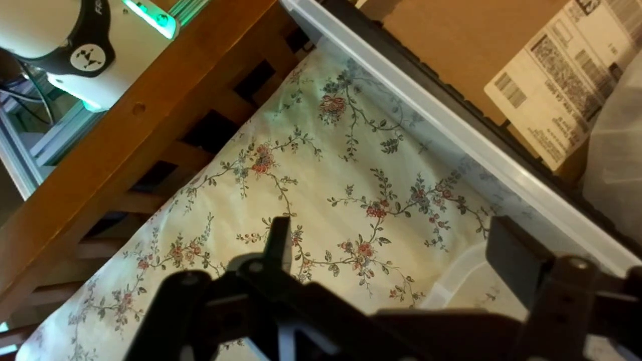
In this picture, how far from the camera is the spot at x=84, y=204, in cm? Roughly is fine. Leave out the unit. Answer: 42
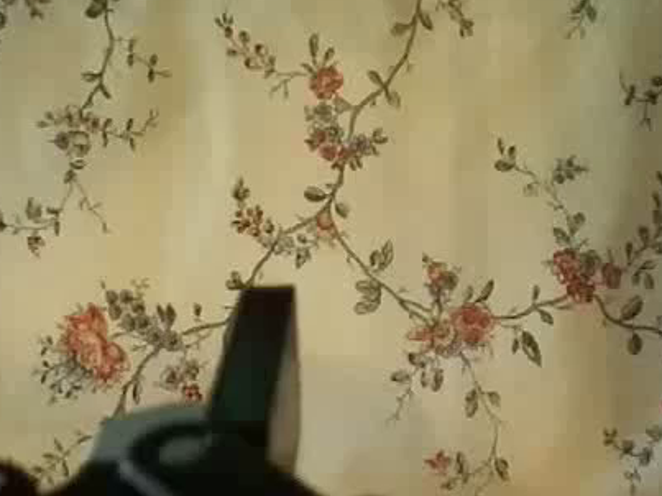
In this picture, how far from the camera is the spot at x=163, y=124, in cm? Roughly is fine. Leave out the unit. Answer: 54
